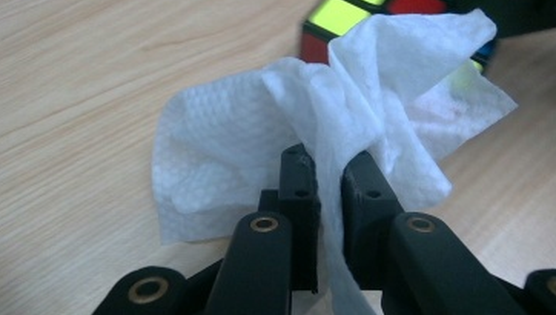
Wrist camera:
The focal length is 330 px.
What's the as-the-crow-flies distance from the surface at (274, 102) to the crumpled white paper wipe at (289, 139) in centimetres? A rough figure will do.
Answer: about 1 centimeter
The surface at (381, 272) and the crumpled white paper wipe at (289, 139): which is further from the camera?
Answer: the crumpled white paper wipe at (289, 139)
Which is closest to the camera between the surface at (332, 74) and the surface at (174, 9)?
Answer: the surface at (332, 74)
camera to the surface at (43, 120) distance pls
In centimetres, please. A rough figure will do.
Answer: about 15 centimeters
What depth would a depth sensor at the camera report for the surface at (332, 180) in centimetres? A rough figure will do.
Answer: about 8 centimeters
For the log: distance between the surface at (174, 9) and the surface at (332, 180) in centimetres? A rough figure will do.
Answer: about 15 centimeters
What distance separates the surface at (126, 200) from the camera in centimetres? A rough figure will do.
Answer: about 14 centimeters
